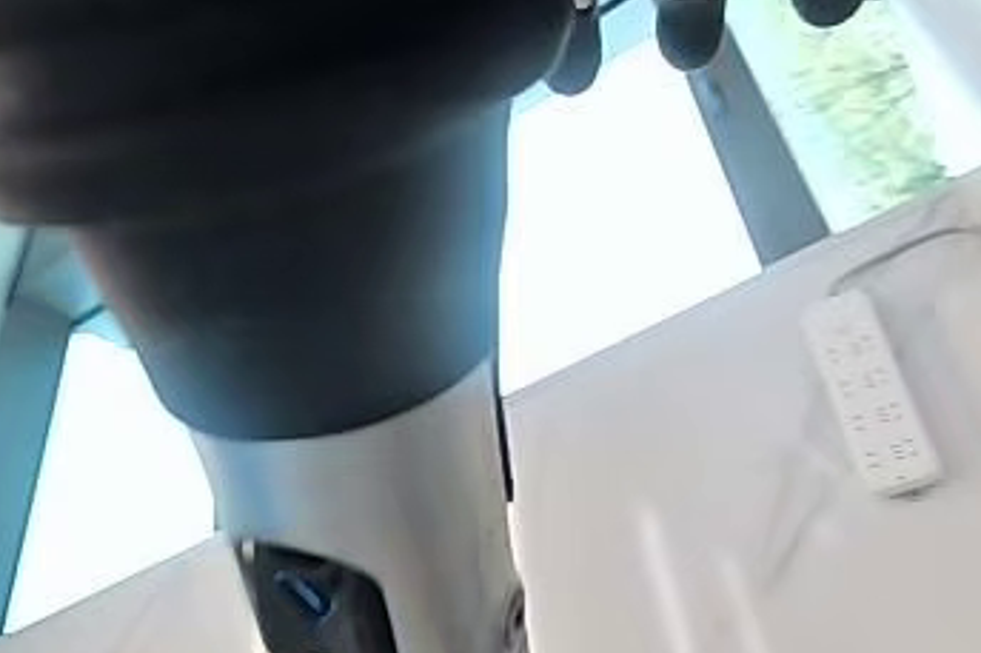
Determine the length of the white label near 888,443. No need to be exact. Maybe 22 centimeters.
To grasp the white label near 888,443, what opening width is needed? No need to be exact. Close to 7 centimeters.
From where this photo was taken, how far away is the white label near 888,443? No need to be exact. The white label near 888,443 sits about 83 centimeters away.
